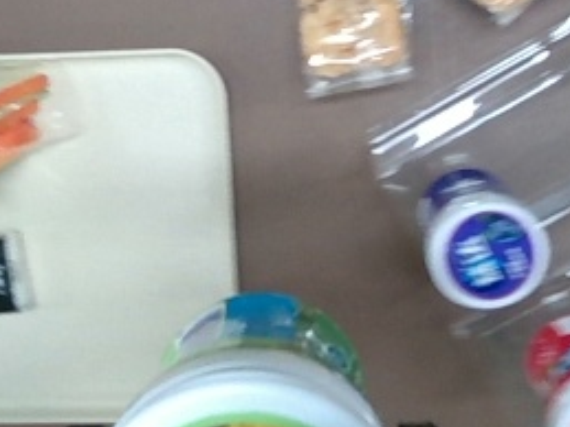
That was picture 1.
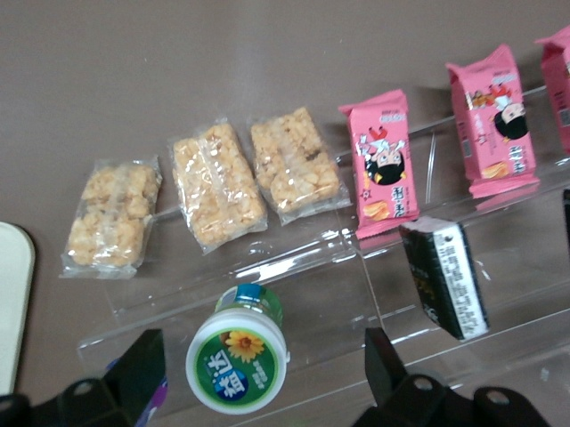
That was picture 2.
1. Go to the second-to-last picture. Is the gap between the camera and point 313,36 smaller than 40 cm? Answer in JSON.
{"result": false}
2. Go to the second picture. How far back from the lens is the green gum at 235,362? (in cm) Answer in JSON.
{"result_cm": 18.4}
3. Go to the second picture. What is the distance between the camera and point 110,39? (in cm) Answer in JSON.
{"result_cm": 34.2}
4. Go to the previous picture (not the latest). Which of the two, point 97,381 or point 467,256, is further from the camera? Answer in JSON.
{"result": "point 97,381"}
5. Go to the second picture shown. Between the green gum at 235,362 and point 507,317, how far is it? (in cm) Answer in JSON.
{"result_cm": 31.2}
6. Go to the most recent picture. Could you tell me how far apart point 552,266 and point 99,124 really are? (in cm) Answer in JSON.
{"result_cm": 49.2}
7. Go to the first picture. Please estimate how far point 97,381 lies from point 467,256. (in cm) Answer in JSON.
{"result_cm": 33.1}
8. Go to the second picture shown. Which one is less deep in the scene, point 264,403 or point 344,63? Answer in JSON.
{"result": "point 264,403"}
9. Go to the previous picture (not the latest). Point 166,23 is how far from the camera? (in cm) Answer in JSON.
{"result_cm": 55.9}
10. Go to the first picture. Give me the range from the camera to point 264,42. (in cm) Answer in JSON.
{"result_cm": 55.7}
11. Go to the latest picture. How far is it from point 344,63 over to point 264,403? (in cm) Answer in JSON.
{"result_cm": 31.2}
